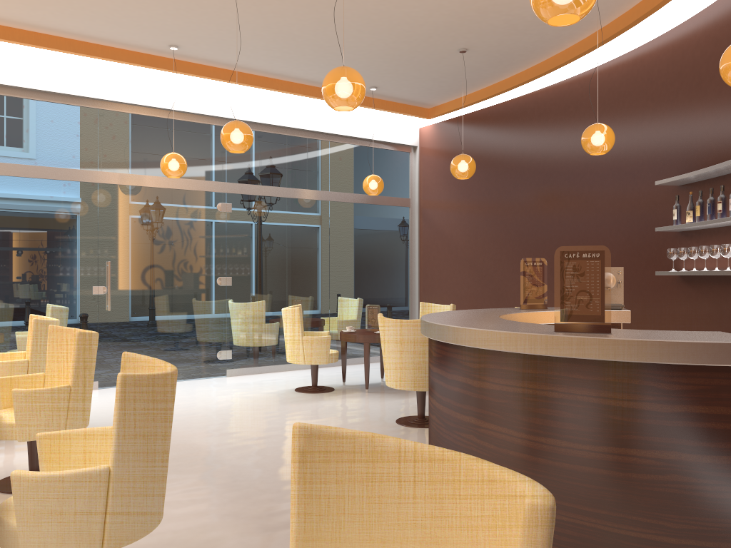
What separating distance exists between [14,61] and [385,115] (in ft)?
16.7

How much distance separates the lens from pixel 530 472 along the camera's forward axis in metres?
3.04

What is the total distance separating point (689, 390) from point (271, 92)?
7171 millimetres

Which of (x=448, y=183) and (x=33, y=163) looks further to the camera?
(x=448, y=183)

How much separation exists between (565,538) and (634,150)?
5.02 m

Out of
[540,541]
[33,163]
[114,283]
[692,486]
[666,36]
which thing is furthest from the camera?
[114,283]

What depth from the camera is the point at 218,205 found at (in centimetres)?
852

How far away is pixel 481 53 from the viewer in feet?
24.6

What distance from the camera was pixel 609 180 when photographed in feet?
23.5

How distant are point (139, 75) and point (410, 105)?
398 centimetres

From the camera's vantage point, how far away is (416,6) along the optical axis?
617 centimetres

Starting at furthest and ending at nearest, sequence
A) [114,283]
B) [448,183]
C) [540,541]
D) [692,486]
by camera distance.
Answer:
[448,183]
[114,283]
[692,486]
[540,541]

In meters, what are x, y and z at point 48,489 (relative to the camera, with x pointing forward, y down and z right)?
(2.24, 0.76, -1.12)

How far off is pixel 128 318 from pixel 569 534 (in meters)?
6.32

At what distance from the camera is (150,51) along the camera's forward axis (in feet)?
24.3

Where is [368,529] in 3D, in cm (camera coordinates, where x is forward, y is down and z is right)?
(146, 59, 1)

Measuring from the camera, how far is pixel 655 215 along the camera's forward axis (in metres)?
6.47

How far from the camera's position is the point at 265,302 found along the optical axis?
8.92 meters

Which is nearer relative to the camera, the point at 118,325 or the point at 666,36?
the point at 666,36

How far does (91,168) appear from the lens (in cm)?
762

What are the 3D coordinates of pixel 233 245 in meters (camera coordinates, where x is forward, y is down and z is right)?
(8.65, -0.39, -1.81)

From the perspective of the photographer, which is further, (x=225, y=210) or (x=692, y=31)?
(x=225, y=210)

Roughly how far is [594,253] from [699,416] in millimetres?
838
